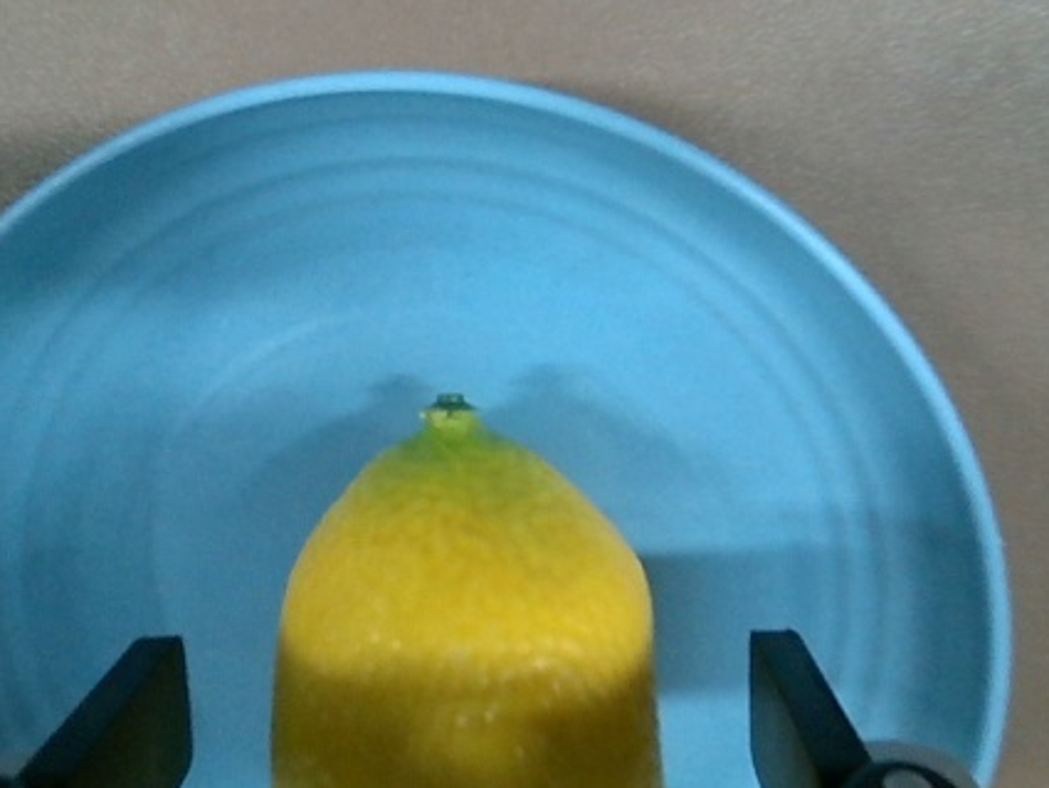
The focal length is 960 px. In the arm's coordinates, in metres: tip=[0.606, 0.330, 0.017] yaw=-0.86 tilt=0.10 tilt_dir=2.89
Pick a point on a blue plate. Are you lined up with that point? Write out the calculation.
Blue plate: at (109, 347)
Going straight down, the gripper lands at: (471, 645)
Offset right in the image ≈ -0.061 m
Offset up in the image ≈ 0.051 m
Image right, in the arm's axes = (cos(yaw), sin(yaw)) = (cos(-0.86), sin(-0.86)) = (0.652, -0.758)
Image up, in the arm's axes = (-sin(yaw), cos(yaw)) = (0.758, 0.652)
Move = offset right × image right + offset up × image up = -0.061 × (0.652, -0.758) + 0.051 × (0.758, 0.652) = (-0.001, 0.079) m
Target = tip + move = (0.606, 0.330) + (-0.001, 0.079) = (0.605, 0.409) m
Length of the move = √((-0.001)² + 0.079²) = 0.079 m
Lined up (within 0.02 m)? 0.079 ≥ 0.02, so no
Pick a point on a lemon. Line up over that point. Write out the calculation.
Lemon: at (467, 665)
Going straight down, the gripper lands at: (471, 645)
Offset right in the image ≈ 0.006 m
Offset up in the image ≈ 0.020 m, ignoring height (the point only appears below the landing spot because of the viewpoint)
Image right, in the arm's axes = (cos(yaw), sin(yaw)) = (cos(-0.86), sin(-0.86)) = (0.652, -0.758)
Image up, in the arm's axes = (-sin(yaw), cos(yaw)) = (0.758, 0.652)
Move = offset right × image right + offset up × image up = 0.006 × (0.652, -0.758) + 0.020 × (0.758, 0.652) = (0.019, 0.008) m
Target = tip + move = (0.606, 0.330) + (0.019, 0.008) = (0.625, 0.338) m
Length of the move = √(0.019² + 0.008²) = 0.021 m
Lined up before the move (within 0.02 m)? 0.021 ≥ 0.02, so no
